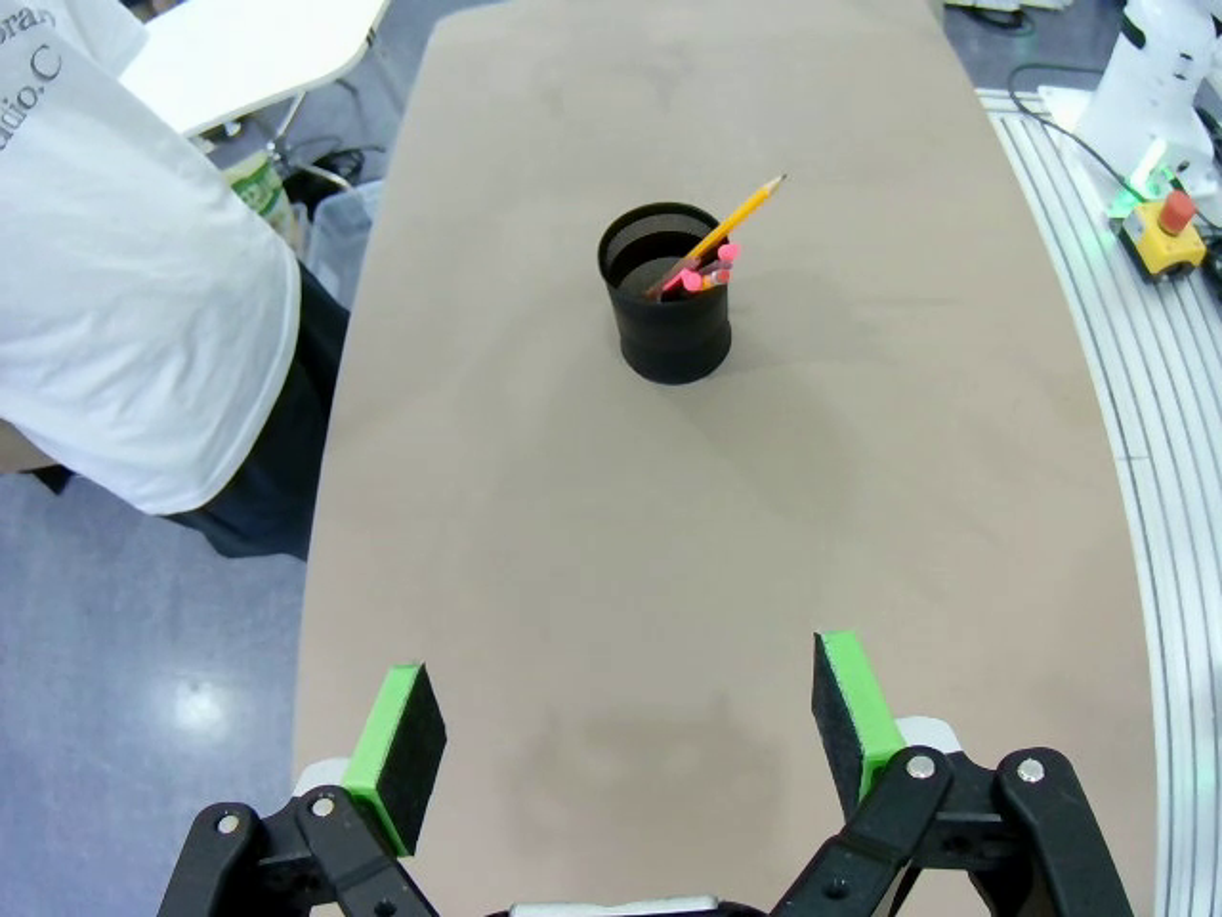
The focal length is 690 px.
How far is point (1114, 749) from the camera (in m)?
0.347
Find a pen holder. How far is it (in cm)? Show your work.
Position in the image: (673, 339)
Edges: (652, 205), (678, 383)
Apparent size = √((678 − 652)² + (383 − 205)²) = 180 px
Actual size ≈ 12.5 cm
Depth = focal length × actual size / apparent size = 690 × 12.5 / 180 = 47.9 cm
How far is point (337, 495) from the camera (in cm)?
50.6
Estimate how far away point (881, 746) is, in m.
0.101
